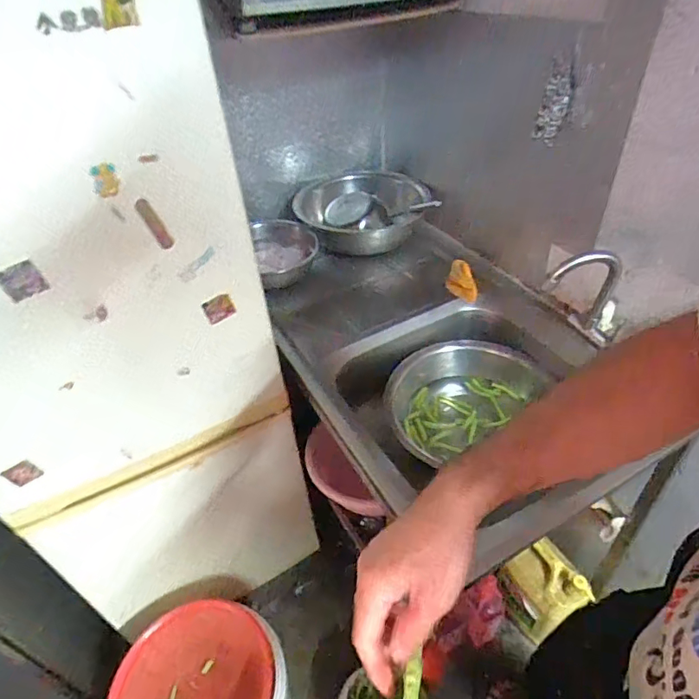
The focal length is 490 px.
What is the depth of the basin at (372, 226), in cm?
135.5
